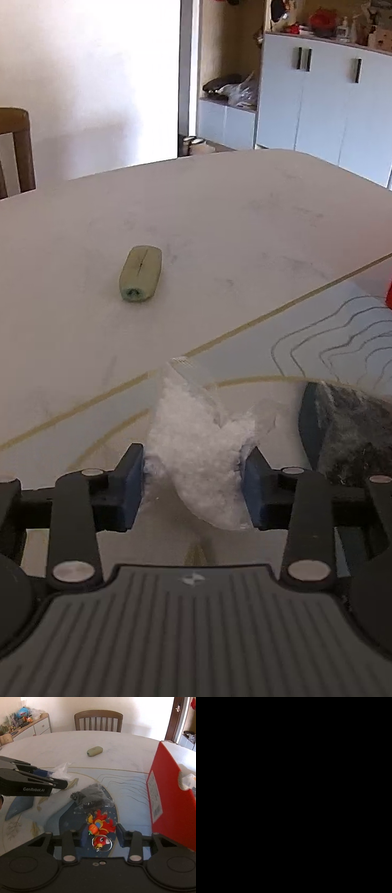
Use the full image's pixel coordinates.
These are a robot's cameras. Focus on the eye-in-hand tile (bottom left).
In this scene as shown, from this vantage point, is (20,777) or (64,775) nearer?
(20,777)

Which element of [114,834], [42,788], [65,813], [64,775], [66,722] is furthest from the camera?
[66,722]

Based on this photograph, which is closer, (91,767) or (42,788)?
(42,788)

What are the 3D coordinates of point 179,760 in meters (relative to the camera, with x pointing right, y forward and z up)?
(0.169, 0.181, 0.074)

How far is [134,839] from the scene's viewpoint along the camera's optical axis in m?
0.079

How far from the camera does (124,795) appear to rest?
8.89 inches

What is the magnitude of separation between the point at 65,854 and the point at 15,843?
0.175 metres

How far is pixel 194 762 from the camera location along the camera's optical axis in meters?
0.171

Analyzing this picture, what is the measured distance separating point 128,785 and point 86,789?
0.308 feet

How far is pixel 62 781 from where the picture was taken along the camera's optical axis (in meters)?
0.195

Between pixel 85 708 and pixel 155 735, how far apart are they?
0.807 m

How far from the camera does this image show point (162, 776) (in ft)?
0.522

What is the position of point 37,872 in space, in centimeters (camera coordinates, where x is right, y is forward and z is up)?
(-3.0, 3.9, -3.7)

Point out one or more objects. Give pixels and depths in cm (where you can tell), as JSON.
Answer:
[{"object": "red plush toy", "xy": [101, 825], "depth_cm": 14.5}, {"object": "key ring", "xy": [102, 844]}]

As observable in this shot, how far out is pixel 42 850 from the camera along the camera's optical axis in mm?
60

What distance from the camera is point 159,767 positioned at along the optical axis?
0.553 feet

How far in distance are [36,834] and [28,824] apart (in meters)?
0.030

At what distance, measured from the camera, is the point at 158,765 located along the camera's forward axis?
0.572ft
